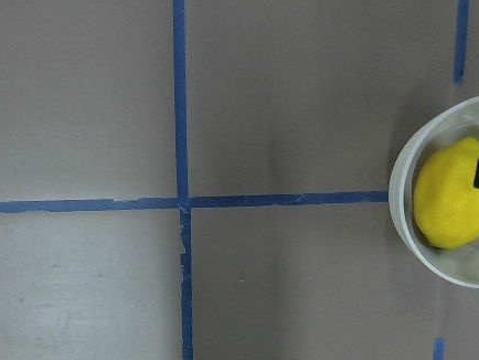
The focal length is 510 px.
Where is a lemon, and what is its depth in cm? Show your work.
Position in the image: (455, 212)
Opposite edges: (447, 147), (465, 243)
Span in pixels = √((465 − 447)² + (243 − 147)²) = 98 px
Actual span ≈ 8.0 cm
Depth = focal length × actual span / span in pixels = 510 × 8.0 / 98 = 41.6 cm
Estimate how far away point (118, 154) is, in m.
0.450
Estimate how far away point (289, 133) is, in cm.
45.1
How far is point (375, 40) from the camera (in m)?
0.440
